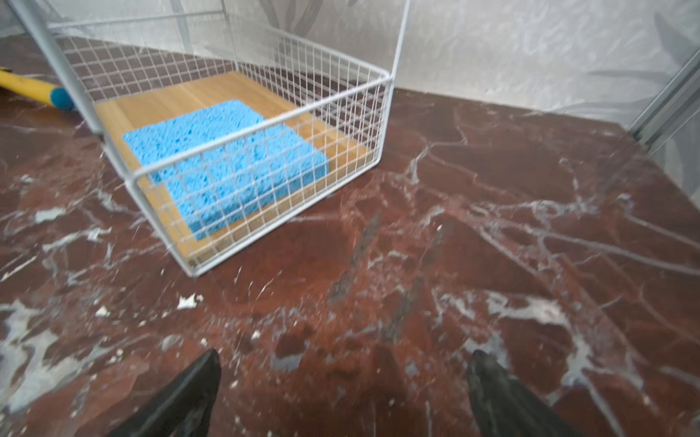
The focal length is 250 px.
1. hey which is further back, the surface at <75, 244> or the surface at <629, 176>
surface at <629, 176>
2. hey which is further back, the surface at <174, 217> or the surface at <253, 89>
surface at <253, 89>
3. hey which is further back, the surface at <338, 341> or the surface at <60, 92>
surface at <60, 92>
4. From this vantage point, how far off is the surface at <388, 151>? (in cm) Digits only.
28.4
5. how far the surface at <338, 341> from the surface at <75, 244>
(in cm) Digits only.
20.9
